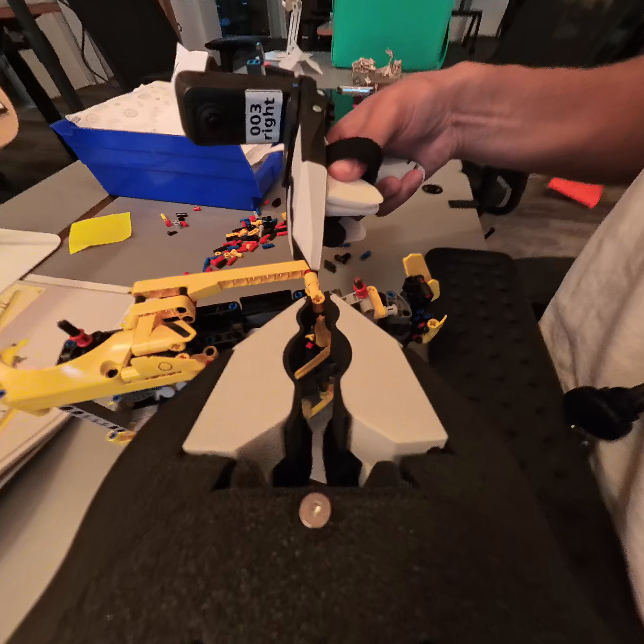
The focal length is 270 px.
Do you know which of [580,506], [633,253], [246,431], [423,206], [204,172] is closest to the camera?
[246,431]

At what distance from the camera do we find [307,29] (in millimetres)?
2202

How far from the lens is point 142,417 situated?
188mm

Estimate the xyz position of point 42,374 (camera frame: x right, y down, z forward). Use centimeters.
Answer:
(-13.5, 2.5, 13.0)

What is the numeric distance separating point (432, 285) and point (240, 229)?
300 millimetres

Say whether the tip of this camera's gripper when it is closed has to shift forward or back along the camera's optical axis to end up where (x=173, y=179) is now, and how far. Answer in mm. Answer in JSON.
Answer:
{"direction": "forward", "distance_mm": 249}

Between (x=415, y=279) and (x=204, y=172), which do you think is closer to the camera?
(x=415, y=279)

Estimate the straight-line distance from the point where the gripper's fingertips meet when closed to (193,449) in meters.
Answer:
0.104

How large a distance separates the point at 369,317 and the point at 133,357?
0.129 metres

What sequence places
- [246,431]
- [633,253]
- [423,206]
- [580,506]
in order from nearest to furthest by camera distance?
1. [246,431]
2. [580,506]
3. [633,253]
4. [423,206]

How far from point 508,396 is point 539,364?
4.7 cm

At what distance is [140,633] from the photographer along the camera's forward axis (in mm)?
37

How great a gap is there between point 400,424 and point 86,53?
565.2cm

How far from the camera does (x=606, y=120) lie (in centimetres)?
22.1

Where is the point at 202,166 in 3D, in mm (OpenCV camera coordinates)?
(-164, -214, 371)

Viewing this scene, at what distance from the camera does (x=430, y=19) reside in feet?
2.895

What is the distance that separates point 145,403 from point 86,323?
0.176m

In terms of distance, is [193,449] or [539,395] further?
[539,395]

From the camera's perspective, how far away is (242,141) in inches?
8.98

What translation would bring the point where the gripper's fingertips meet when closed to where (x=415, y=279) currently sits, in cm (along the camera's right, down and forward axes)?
(5.9, -1.2, 1.9)

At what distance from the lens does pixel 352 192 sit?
17.3 centimetres

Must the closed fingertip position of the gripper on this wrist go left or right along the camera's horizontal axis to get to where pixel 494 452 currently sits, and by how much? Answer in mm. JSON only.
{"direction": "right", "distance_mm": 40}

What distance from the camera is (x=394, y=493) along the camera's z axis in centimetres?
5.2

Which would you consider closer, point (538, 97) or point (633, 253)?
point (633, 253)

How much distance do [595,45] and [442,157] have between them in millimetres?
888

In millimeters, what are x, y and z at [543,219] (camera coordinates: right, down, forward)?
(1297, -599, 1584)

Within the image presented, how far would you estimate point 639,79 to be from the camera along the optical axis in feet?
0.695
